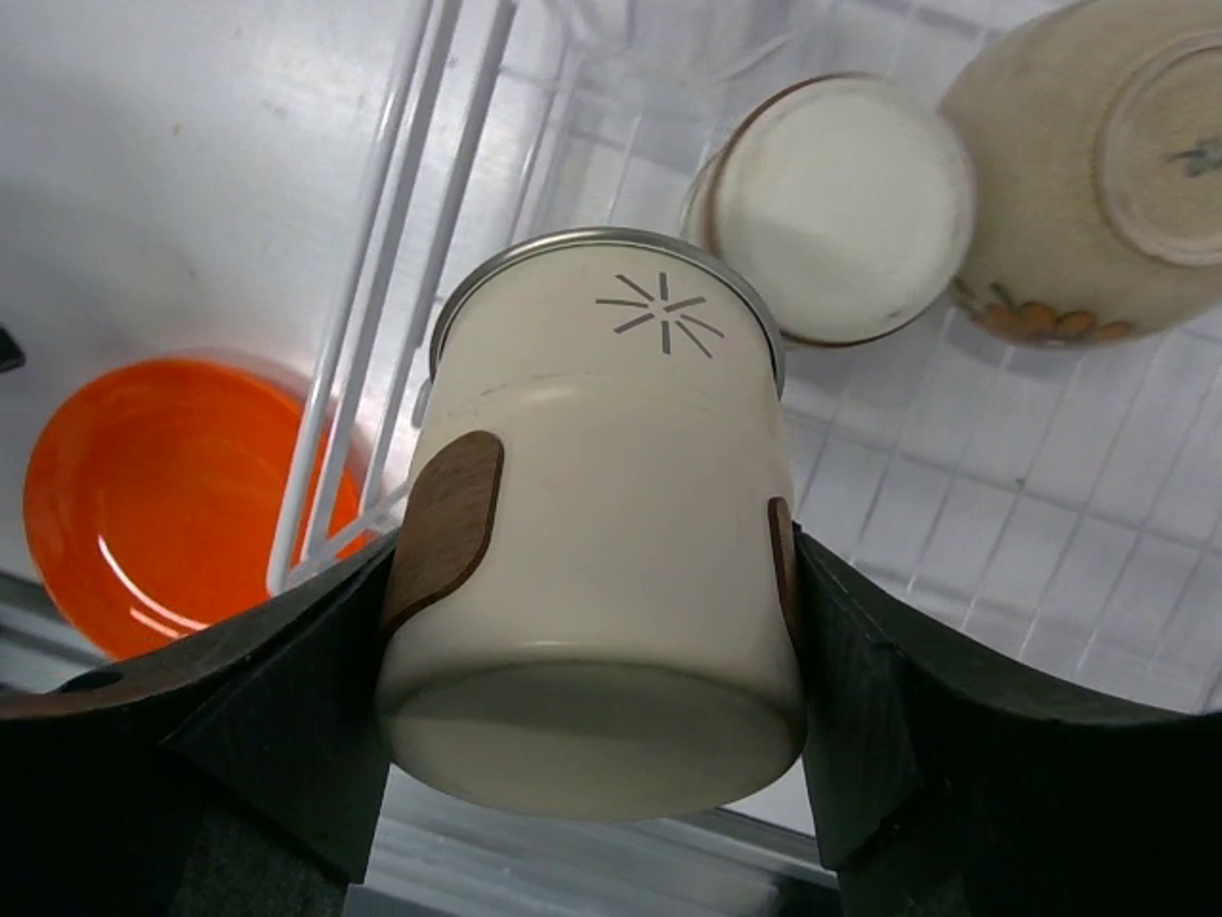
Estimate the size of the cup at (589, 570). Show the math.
Actual size: about 10.8 cm
Edges: (589, 230), (589, 818)
Size in pixels = 818 - 230 = 588 px
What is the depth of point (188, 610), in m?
0.345
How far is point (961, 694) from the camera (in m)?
0.071
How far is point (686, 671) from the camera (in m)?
0.094
